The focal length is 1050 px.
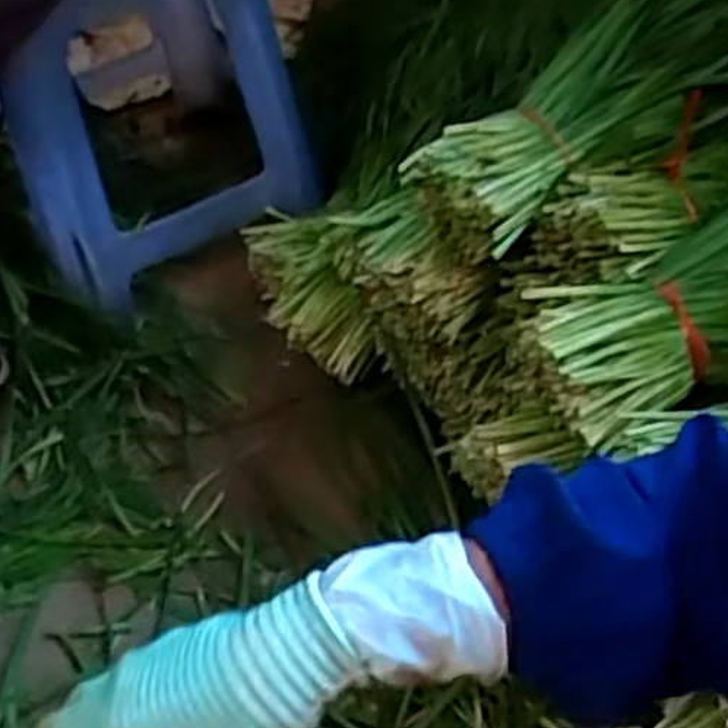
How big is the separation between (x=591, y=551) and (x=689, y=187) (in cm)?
59.0

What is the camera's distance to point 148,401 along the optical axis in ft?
3.984

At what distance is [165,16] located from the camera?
4.190ft

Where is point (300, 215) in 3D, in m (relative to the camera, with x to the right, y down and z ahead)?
(-0.079, -0.186, 1.316)

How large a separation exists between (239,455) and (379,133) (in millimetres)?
498

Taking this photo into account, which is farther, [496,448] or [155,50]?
[155,50]

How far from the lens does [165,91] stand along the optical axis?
1635 mm

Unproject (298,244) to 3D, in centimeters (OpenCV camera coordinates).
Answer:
(-7.7, -14.2, 125.7)

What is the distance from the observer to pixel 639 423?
74.8cm

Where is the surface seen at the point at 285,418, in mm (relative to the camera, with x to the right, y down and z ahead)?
(-89, 63, 1198)

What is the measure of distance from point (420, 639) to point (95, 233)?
946 mm

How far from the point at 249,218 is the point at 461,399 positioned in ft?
1.379

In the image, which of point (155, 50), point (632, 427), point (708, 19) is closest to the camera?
point (632, 427)

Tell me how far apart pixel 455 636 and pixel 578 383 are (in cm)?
39.2

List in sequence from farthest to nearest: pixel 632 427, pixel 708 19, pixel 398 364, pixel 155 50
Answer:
pixel 155 50 > pixel 398 364 > pixel 708 19 > pixel 632 427

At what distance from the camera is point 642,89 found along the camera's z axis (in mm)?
945

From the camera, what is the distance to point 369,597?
0.397 meters

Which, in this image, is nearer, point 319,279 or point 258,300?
point 319,279

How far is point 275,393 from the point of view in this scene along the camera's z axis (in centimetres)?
121.5

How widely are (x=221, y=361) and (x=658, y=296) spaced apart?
632 millimetres

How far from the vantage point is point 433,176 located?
0.903 meters

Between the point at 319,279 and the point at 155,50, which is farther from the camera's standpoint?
the point at 155,50

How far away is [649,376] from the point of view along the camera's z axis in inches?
29.75
